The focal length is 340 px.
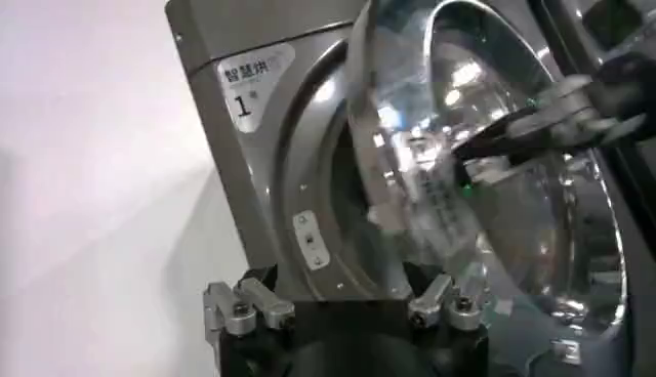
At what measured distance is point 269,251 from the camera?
0.51 meters

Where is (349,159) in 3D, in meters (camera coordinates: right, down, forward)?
(0.039, -0.049, 0.563)

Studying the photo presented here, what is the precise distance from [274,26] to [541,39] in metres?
0.52

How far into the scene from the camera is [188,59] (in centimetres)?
55.8

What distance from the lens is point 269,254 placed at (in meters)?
0.51

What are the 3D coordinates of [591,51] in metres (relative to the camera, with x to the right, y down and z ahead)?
(0.502, -0.259, 0.633)

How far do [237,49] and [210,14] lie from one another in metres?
0.08

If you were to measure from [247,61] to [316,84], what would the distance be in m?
0.11

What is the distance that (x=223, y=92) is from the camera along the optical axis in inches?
20.83

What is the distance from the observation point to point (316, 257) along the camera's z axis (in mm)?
521

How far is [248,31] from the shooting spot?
1.788 feet

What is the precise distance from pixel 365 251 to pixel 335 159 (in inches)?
6.21

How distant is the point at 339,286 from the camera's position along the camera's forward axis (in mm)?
521

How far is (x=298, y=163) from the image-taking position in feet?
1.75

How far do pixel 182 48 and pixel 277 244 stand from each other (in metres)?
0.36

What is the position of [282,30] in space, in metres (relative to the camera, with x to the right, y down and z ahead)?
(-0.071, -0.259, 0.550)

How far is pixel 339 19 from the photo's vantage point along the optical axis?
1.867 ft

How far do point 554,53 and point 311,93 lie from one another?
513mm
